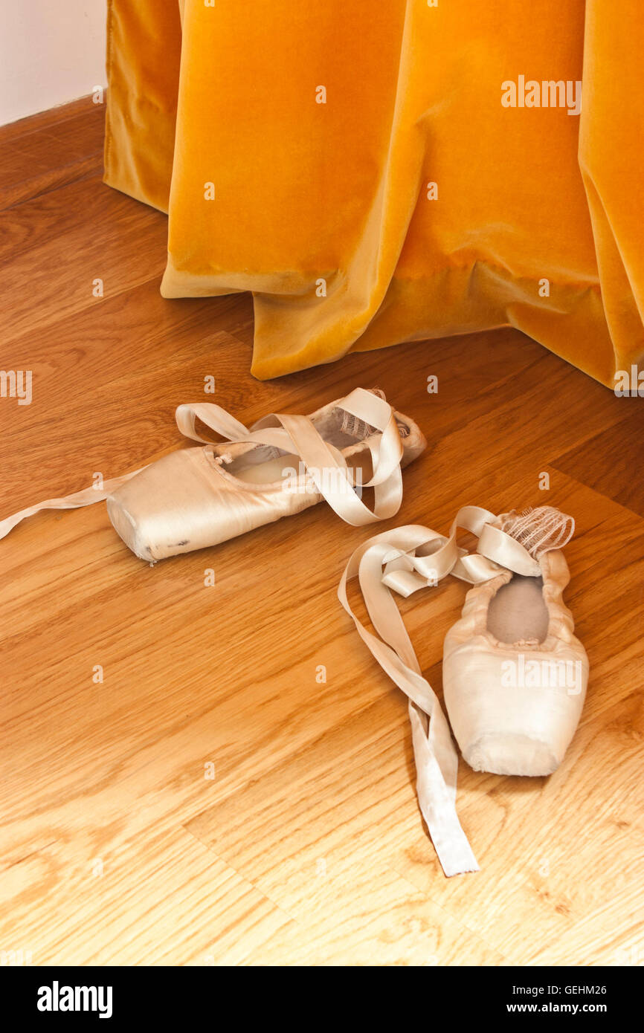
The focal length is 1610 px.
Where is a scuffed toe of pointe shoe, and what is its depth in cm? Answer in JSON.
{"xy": [512, 755], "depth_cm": 82.4}
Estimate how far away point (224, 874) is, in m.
0.81
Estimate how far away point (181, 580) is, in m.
0.96
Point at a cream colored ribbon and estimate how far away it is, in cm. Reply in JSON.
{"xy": [400, 658], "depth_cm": 90.0}
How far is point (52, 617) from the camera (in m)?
0.94
